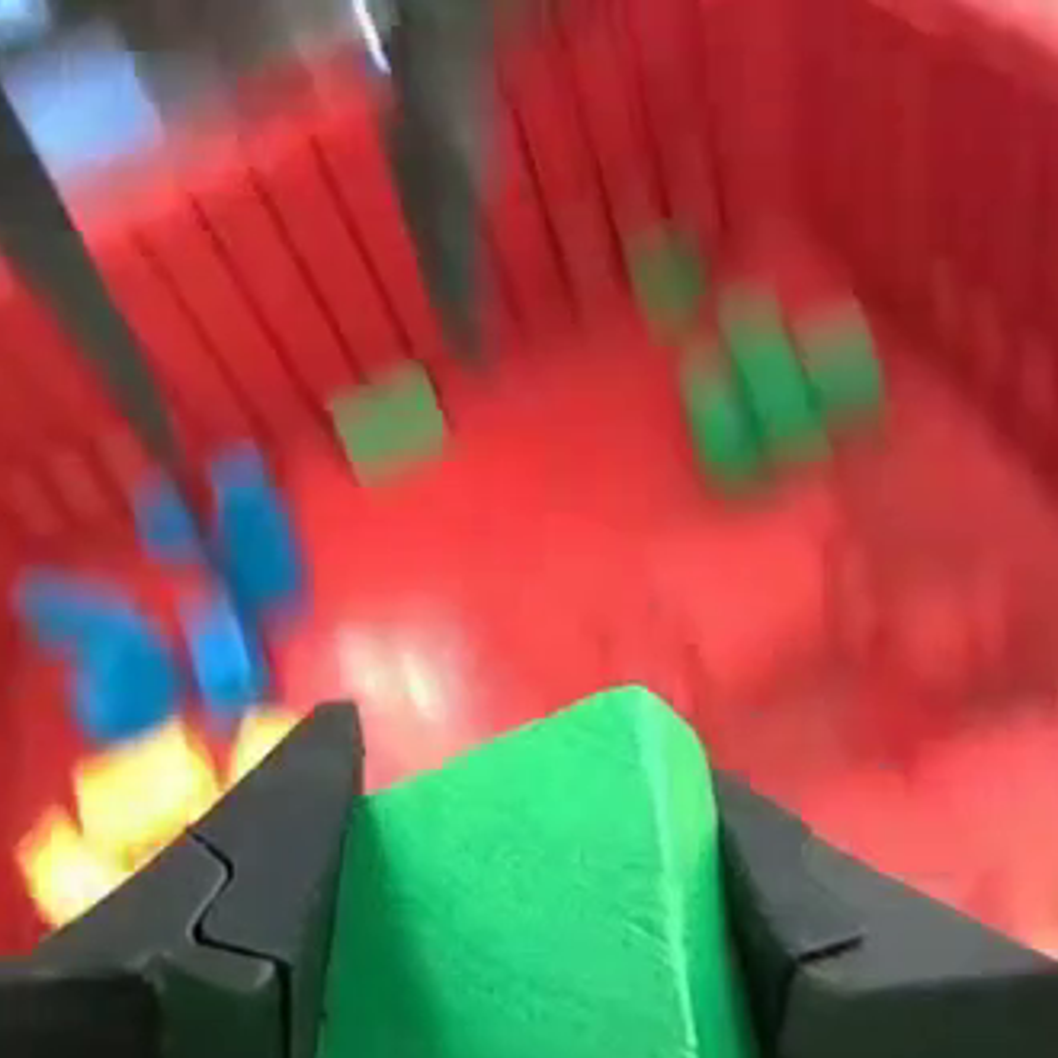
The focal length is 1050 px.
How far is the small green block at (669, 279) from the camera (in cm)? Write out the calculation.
Actual size ≈ 5.7 cm
Edges: (657, 230), (682, 330)
Apparent size = √((682 - 657)² + (330 - 230)²) = 103 px
Distance from the camera = focal length × actual size / apparent size = 1050 × 5.7 / 103 = 58.1 cm
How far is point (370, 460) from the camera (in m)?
0.612
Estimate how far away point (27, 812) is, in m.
0.526
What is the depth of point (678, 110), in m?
0.505
